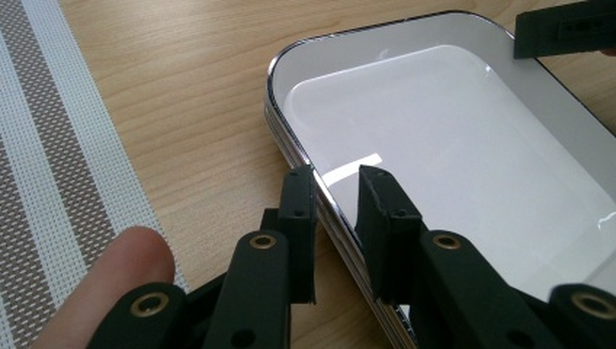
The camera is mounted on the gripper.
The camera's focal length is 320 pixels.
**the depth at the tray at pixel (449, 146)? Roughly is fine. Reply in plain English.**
It's roughly 156 mm from the lens.

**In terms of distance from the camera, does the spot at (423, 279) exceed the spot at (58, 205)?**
No

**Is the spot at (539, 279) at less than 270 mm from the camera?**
Yes

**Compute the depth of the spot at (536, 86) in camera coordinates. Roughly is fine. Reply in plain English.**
Looks like 172 mm.

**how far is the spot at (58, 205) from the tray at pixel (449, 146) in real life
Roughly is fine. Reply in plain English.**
That's roughly 168 mm.

